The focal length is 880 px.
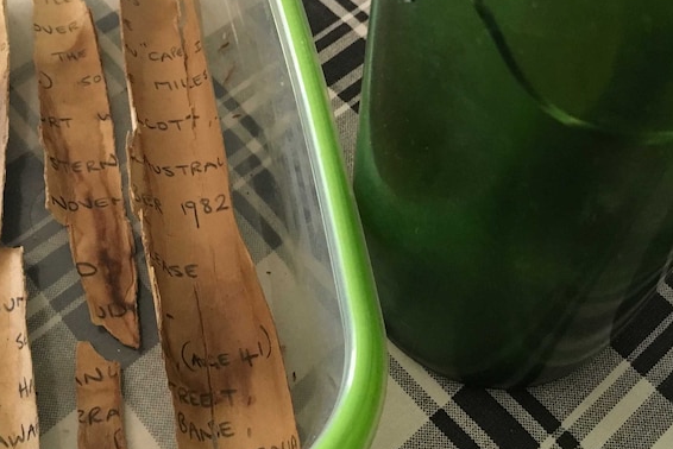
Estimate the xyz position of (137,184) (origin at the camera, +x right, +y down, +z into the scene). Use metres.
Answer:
(-0.07, -0.01, 0.31)

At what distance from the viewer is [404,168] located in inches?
8.7

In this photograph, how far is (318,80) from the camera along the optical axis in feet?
0.88

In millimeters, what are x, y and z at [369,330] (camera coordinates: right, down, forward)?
(9, 28, 238)

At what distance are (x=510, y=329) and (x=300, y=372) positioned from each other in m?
0.07

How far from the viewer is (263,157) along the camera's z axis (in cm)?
32

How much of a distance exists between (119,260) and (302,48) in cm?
10

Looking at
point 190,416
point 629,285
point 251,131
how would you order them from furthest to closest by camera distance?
point 251,131 → point 190,416 → point 629,285

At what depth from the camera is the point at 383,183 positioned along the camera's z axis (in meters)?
0.24

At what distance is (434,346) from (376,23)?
0.12m

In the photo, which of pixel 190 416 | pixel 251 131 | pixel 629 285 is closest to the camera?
pixel 629 285

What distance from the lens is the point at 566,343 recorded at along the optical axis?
26cm

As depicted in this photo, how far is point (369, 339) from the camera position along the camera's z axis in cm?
24

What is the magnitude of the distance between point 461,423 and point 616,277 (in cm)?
10

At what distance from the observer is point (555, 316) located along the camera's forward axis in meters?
0.24

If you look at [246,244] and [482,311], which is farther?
[246,244]

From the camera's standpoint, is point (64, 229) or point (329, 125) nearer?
point (329, 125)

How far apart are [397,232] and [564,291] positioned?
0.16 ft

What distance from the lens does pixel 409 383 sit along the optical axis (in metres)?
0.30

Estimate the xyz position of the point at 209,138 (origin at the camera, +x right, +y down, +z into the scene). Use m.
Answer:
(-0.05, -0.03, 0.32)

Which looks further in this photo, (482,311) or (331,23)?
(331,23)

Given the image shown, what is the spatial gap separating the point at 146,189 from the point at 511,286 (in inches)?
5.6

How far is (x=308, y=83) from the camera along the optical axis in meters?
0.27
